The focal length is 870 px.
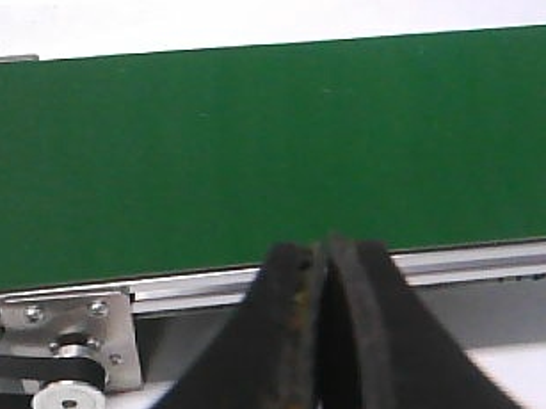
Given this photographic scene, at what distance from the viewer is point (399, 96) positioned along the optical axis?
42.7 centimetres

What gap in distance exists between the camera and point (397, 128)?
41.1cm

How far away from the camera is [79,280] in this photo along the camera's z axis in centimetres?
35.5

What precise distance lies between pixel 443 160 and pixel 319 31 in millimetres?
217

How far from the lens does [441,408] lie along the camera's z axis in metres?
0.077

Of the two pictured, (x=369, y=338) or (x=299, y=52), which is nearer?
(x=369, y=338)

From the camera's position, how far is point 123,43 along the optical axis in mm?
579

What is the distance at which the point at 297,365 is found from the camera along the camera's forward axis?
0.281ft

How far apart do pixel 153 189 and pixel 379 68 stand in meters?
0.136

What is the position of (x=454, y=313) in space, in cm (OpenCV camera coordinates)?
(8.7, 5.2, 42.3)

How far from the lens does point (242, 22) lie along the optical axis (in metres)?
0.594

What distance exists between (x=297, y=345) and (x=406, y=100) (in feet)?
1.139

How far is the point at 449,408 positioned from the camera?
77 mm

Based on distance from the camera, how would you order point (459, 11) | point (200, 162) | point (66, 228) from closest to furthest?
1. point (66, 228)
2. point (200, 162)
3. point (459, 11)

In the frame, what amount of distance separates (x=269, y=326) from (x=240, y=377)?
12 mm

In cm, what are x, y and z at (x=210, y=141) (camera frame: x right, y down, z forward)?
(-2.9, -3.0, 40.9)

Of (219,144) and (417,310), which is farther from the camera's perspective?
(219,144)

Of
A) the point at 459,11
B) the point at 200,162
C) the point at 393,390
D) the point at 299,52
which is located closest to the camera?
the point at 393,390

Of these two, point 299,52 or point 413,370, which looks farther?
point 299,52

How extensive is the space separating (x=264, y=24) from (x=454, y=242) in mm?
281

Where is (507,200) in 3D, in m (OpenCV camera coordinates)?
(0.102, -0.002, 0.376)

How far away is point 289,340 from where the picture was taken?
91 millimetres

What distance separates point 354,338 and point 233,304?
285 millimetres
